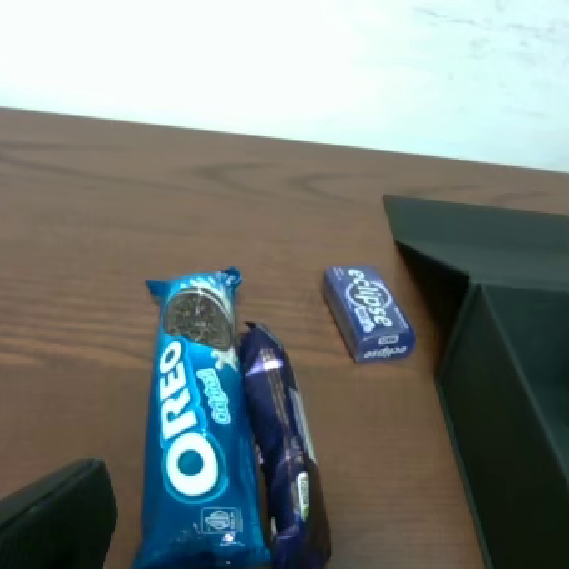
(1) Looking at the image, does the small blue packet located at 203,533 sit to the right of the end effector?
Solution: no
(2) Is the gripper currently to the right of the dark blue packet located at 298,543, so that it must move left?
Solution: yes
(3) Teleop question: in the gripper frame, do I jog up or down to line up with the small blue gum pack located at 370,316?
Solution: down
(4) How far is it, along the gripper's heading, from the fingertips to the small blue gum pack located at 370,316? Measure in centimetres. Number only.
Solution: 23.5
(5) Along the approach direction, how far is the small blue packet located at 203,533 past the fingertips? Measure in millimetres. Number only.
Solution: 78
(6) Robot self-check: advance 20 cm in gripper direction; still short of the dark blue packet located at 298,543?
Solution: no
